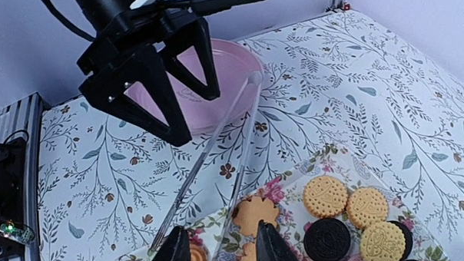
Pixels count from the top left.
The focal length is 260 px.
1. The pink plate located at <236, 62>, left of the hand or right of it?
right
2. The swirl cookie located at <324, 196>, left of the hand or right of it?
right
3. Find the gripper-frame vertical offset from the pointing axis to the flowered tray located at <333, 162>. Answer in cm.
9.5 centimeters down
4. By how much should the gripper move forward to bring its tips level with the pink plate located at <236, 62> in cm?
approximately 33.2 centimeters
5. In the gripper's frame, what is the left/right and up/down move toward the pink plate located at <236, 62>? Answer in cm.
2.7 centimeters right, 3.1 centimeters down
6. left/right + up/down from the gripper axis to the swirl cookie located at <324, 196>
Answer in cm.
10.6 centimeters right, 10.2 centimeters down
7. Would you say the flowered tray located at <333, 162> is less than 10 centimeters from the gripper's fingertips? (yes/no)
no
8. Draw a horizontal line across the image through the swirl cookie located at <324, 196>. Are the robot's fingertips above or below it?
below
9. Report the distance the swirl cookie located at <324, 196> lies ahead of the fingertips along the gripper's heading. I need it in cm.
approximately 11.2 centimeters
